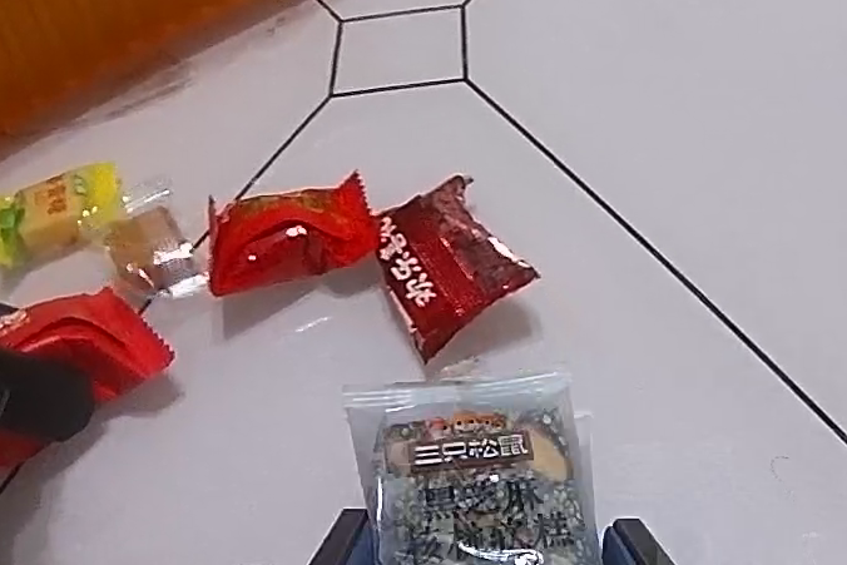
the small red candy at (x=267, y=241) width, estimated: 23 millimeters
length estimate for the small red candy at (x=267, y=241): 44 millimeters
lens-to-dark red wrapper at (x=447, y=268) distance: 229 millimeters
